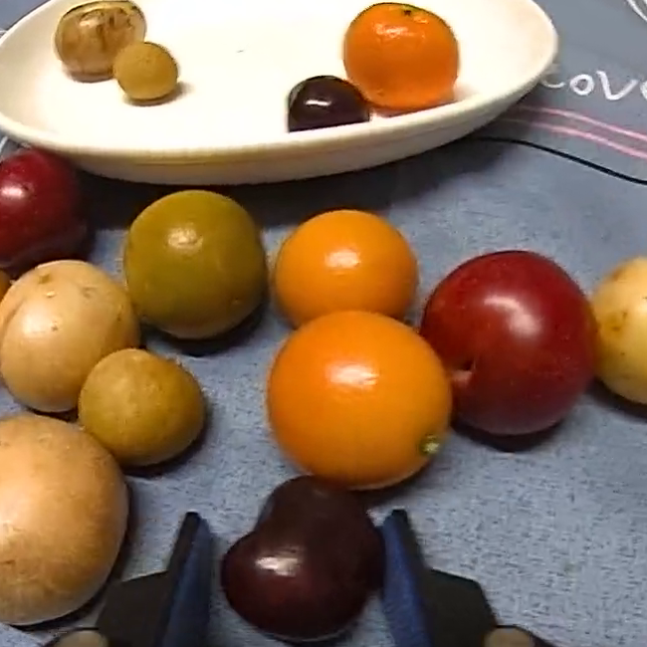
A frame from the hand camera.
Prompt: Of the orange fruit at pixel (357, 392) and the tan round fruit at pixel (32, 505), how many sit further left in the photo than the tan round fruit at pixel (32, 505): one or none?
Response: None.

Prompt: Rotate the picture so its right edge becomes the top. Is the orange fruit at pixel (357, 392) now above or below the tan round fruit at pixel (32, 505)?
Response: Above.

